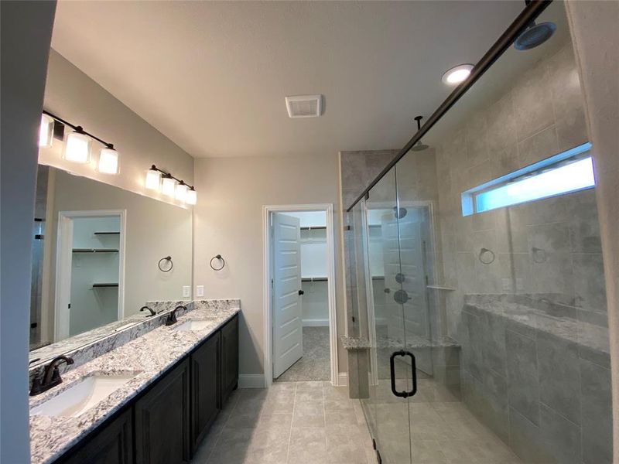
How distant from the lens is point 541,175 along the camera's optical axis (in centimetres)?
137

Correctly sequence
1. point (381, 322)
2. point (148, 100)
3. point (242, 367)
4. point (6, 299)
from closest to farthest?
point (6, 299) → point (148, 100) → point (381, 322) → point (242, 367)

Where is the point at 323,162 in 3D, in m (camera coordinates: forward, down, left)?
(2.97, -0.85, -0.18)

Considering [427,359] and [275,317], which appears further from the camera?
[275,317]

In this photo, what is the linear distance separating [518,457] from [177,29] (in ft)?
9.89

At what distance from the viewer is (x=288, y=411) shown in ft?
7.77

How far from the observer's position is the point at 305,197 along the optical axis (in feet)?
9.65

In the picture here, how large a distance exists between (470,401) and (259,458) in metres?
1.62

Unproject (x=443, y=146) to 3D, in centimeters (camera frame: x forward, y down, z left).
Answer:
(198, -70, -110)

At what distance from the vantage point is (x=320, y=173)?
2957 mm

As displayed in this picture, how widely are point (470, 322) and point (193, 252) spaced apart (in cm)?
287

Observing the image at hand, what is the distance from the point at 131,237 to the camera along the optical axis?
6.75 feet

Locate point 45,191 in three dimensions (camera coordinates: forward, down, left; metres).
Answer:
(1.36, -0.23, 1.48)

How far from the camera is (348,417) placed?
229cm

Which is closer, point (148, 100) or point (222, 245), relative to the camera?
point (148, 100)

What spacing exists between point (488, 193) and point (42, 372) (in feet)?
9.33

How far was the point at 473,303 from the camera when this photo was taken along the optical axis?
1.86 metres

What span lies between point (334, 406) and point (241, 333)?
4.13ft

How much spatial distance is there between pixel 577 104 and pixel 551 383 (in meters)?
1.41

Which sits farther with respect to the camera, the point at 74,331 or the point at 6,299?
the point at 74,331

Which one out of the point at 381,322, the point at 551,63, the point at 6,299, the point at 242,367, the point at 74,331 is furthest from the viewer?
the point at 242,367

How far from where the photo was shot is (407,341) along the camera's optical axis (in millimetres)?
1875

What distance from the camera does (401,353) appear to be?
1732 mm
